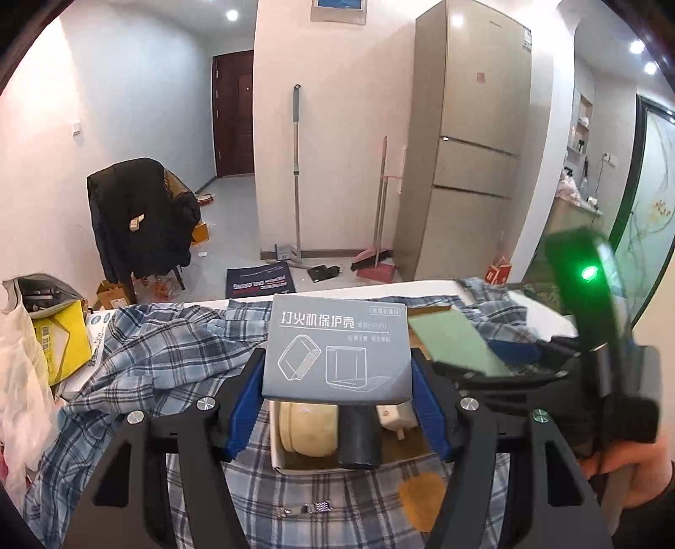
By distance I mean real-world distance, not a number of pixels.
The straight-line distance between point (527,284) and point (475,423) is 91 in.
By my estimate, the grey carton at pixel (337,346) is 4 in from the camera.
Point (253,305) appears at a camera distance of 15 in.
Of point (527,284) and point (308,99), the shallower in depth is point (308,99).
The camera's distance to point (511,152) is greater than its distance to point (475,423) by 36 in.
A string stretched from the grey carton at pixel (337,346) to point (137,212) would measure 55 in.
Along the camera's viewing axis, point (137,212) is 39 in out.
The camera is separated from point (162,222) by 42 in.
